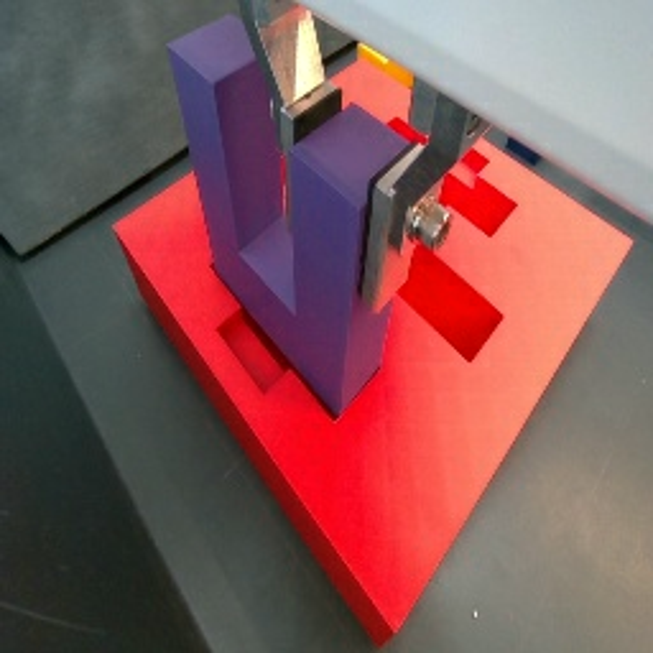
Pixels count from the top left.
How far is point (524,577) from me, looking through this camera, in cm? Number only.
20.6
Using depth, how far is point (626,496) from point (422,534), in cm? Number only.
14.5
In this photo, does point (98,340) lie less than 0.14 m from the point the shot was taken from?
no
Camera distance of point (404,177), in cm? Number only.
11.3
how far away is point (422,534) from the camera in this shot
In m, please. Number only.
0.165
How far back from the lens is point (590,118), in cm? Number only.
5.9
